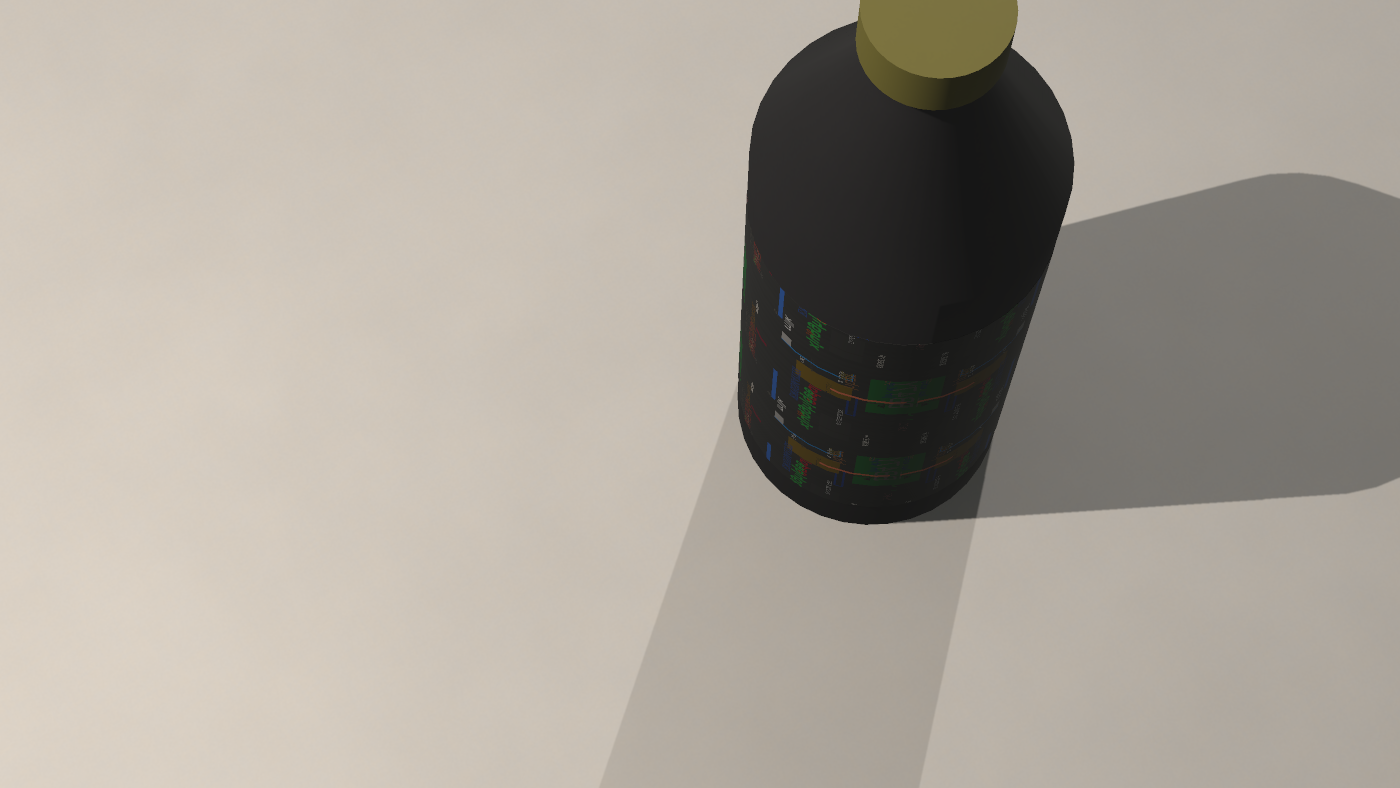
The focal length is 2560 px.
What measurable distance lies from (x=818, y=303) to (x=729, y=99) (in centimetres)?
17.9

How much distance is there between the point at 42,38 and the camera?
718 millimetres

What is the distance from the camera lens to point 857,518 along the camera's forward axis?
0.664 m

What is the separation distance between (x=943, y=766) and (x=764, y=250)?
163 millimetres

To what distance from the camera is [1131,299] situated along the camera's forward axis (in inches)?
27.21

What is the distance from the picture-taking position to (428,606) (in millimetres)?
660

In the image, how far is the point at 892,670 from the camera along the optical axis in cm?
65.4

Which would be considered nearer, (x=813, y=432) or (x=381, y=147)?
(x=813, y=432)

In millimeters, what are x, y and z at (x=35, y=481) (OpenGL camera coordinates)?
(-175, -23, -672)

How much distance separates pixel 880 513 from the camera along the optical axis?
2.164 feet

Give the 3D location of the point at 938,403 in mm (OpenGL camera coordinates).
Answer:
(55, -2, -588)

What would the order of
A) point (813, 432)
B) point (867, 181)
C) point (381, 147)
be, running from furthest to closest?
1. point (381, 147)
2. point (813, 432)
3. point (867, 181)

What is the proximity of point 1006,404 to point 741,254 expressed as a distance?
8.3cm

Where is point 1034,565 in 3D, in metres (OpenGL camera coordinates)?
(0.087, -0.045, -0.664)

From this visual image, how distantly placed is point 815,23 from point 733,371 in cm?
10.8

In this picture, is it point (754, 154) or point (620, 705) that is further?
point (620, 705)

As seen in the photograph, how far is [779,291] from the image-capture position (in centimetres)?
55.8

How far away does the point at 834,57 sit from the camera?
0.519 meters

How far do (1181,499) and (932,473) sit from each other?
76 millimetres

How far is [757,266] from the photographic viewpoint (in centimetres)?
56.6

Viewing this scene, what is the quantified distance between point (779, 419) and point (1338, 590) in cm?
15.7

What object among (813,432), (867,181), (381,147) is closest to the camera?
(867,181)
